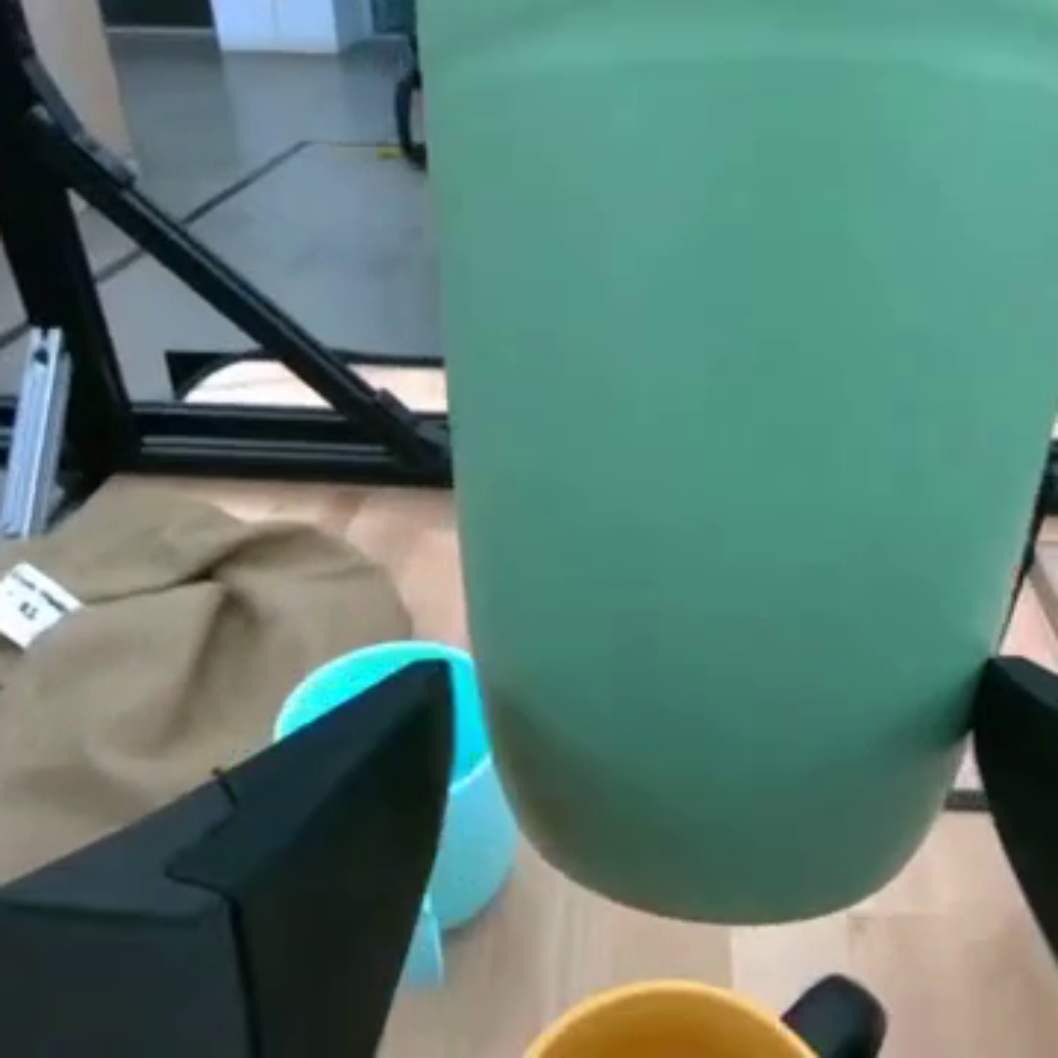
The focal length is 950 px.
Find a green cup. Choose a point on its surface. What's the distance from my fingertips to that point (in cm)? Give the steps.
Where the fingertips would meet: pixel (707, 694), depth: about 10.9 cm
Green cup: pixel (774, 442), depth: about 7.5 cm
Forward = object depth - fingertip depth = 7.5 - 10.9 = -3.4 cm
Right of the fingertips: about 0.2 cm
Down from the fingertips: about -2.6 cm
Total distance = sqrt(forward^2 + right^2 + down^2) = sqrt((-3.4)^2 + 0.2^2 + (-2.6)^2) = 4.3 cm
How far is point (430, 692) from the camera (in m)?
0.096
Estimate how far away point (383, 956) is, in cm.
8.4
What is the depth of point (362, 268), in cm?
309.5
